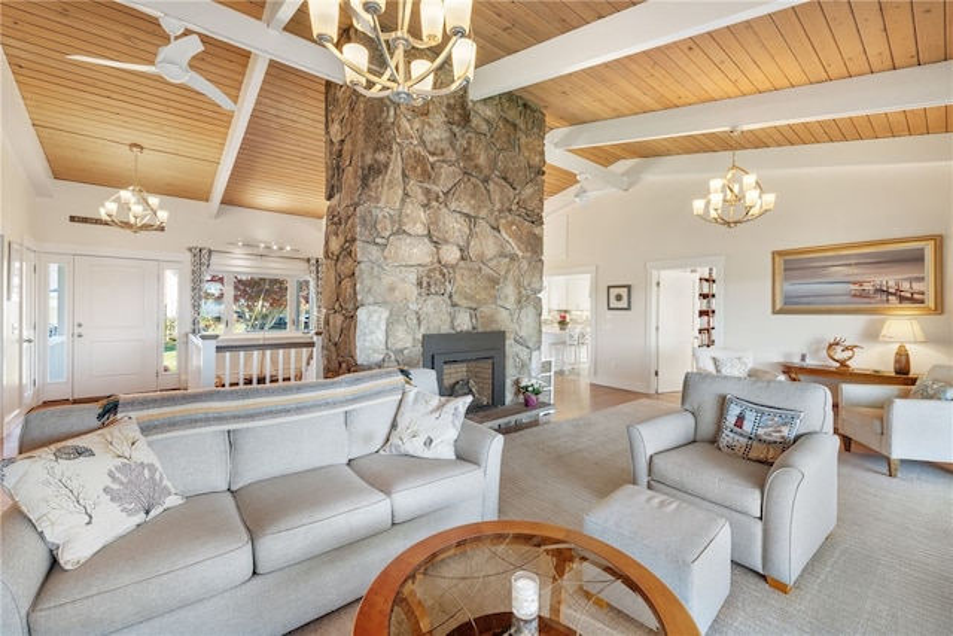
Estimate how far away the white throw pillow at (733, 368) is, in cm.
465.6
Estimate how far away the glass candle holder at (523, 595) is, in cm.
117.2
